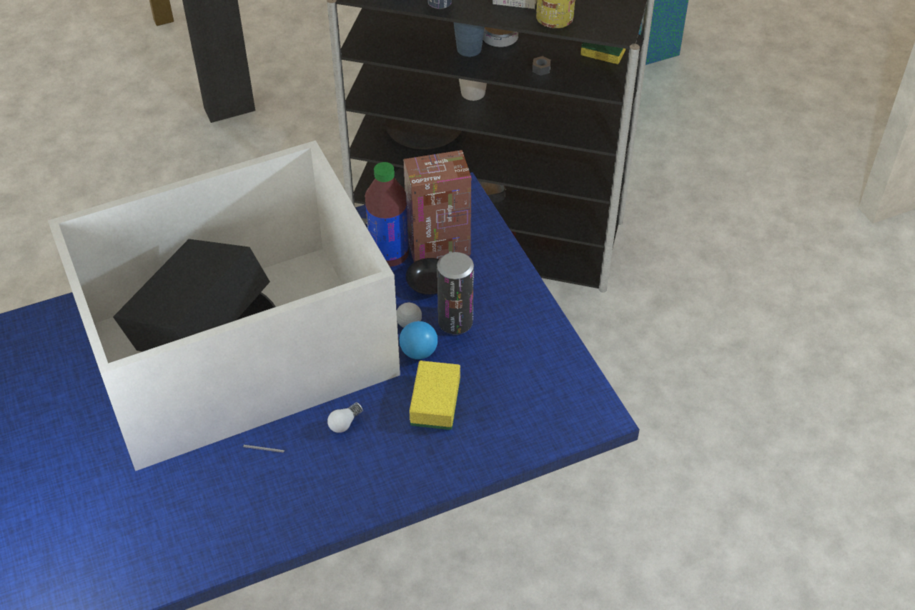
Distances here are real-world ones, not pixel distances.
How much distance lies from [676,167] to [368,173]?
0.882 metres

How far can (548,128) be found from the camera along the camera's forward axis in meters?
2.877

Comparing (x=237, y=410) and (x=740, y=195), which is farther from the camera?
(x=740, y=195)

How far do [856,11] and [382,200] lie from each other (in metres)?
2.609

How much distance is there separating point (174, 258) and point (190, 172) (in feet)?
5.654

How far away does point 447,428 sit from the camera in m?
1.762

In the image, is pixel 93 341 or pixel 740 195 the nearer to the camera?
pixel 93 341

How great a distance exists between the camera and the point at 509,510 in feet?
8.972

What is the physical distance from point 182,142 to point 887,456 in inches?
81.58

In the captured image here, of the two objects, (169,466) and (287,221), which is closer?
(169,466)

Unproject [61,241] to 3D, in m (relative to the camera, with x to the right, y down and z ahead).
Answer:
(-0.546, -0.088, 1.707)

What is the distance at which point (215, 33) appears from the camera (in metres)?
3.380

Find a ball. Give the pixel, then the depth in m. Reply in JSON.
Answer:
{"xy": [418, 340], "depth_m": 1.810}

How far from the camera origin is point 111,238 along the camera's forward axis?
179.0 centimetres

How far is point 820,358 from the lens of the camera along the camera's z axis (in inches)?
118.70

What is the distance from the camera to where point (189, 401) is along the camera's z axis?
1.667 m

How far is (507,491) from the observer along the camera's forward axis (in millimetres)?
2768

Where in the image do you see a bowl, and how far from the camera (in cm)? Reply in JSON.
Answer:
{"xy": [423, 276], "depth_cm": 195.6}

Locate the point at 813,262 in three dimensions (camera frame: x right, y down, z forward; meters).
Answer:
(0.928, -0.111, 3.226)
